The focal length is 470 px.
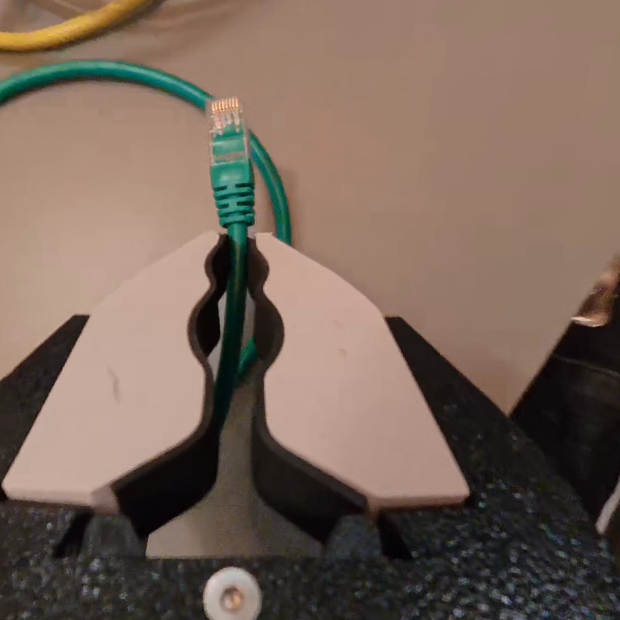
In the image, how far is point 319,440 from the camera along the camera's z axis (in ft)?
0.238

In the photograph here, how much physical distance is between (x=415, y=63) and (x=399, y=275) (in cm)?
8.7

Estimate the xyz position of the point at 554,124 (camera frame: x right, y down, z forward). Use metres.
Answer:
(0.093, -0.073, 0.196)

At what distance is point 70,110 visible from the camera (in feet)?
0.576

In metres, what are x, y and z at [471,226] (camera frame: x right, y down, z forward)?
(0.060, -0.033, 0.190)

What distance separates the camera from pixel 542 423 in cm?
21.0

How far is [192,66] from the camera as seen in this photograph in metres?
0.182

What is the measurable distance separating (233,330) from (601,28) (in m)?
0.192

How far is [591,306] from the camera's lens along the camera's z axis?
22.0cm

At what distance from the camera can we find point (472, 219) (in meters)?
0.191

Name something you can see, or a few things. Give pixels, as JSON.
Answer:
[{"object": "green ethernet cord", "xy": [230, 323]}]

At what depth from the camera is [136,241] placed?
0.176m

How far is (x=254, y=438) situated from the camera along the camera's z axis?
76 millimetres
